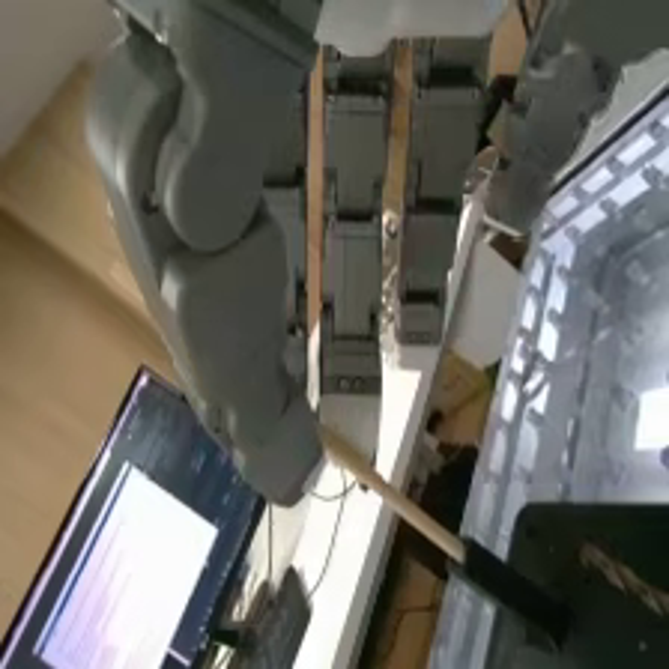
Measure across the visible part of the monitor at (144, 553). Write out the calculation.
Physical span ≈ 32.3 cm
Edge pixels: (66, 514), (226, 595)
Span in pixels = sqrt((226 - 66)^2 + (595 - 514)^2) = 179 px
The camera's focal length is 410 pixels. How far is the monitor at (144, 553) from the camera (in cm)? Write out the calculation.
Depth = focal length * physical span / span in pixels = 410 * 32.3 / 179 = 74.0 cm
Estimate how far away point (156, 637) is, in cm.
73.8
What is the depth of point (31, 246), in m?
2.324
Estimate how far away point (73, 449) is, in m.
2.232
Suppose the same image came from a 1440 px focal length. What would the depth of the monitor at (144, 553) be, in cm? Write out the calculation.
Depth = focal length * physical span / span in pixels = 1440 * 32.3 / 179 = 259.8 cm
